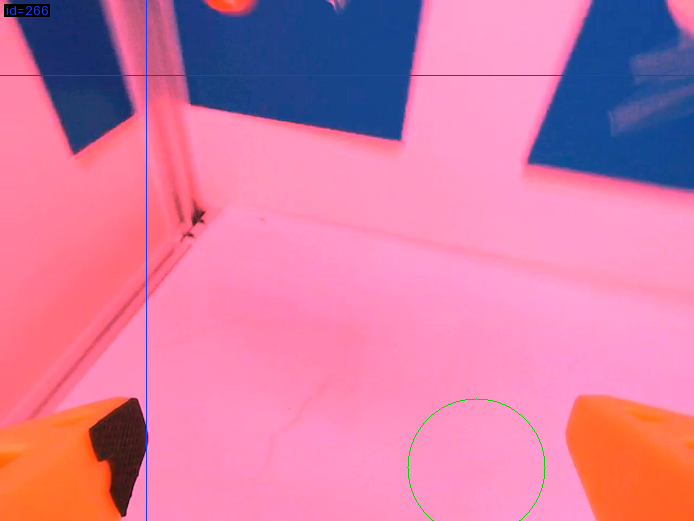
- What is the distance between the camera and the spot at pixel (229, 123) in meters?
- 0.489m.
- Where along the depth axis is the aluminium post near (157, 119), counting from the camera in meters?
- 0.476m.
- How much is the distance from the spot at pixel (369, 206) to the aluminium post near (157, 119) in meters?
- 0.260m.
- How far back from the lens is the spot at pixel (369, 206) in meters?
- 0.515m.
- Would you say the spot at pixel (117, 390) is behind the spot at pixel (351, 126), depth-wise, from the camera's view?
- No.
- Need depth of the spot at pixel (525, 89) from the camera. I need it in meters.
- 0.387m.
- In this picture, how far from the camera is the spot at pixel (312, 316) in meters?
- 0.437m.
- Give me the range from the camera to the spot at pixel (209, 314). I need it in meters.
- 0.429m.
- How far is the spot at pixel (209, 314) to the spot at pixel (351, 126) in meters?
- 0.244m.
